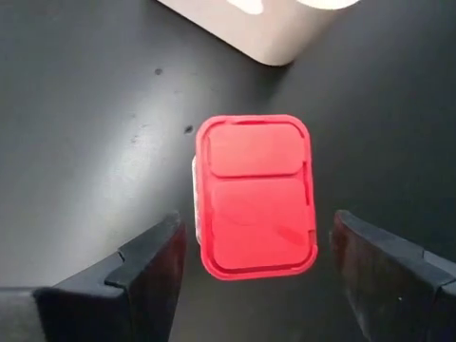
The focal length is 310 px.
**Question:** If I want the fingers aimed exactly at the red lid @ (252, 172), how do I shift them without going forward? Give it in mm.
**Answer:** 1 mm left, 14 mm up.

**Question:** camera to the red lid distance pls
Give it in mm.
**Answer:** Around 123 mm.

